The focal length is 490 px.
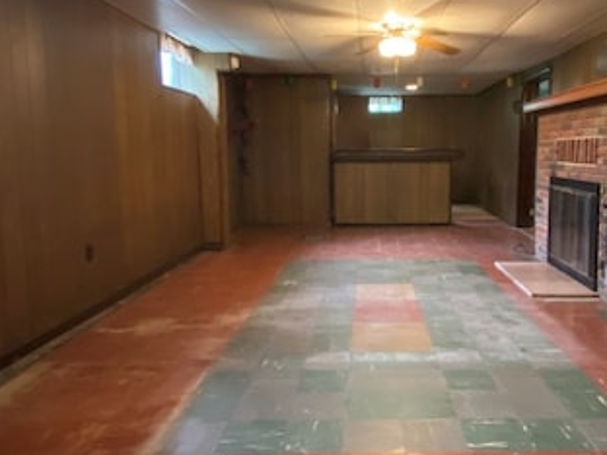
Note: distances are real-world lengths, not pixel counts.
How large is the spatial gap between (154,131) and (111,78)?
857mm

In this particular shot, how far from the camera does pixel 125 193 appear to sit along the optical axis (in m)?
4.16

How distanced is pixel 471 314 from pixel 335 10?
2472 millimetres

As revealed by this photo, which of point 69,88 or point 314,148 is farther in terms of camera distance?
point 314,148

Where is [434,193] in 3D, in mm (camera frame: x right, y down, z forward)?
(2040, -526, 7188)

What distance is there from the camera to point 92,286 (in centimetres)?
369

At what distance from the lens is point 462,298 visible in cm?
371

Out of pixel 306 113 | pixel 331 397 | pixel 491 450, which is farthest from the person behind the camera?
pixel 306 113

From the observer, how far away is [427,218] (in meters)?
7.25

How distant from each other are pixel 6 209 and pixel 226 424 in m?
1.71

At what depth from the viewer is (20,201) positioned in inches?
117

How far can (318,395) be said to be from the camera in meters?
2.36

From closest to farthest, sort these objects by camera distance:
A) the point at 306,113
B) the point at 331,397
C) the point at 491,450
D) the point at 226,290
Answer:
the point at 491,450 → the point at 331,397 → the point at 226,290 → the point at 306,113

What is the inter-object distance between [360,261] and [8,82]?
11.0ft

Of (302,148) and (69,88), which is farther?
(302,148)

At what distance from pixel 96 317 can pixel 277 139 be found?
4.36 meters

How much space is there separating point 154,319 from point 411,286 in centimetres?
200

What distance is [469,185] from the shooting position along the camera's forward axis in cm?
1026

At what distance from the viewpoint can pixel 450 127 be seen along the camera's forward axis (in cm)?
1020

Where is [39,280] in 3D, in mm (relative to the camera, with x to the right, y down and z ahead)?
(-1505, 303, 3131)

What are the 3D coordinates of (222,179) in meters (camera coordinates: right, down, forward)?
(-0.88, -0.57, 5.91)

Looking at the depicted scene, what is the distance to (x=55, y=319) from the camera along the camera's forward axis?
3.29m
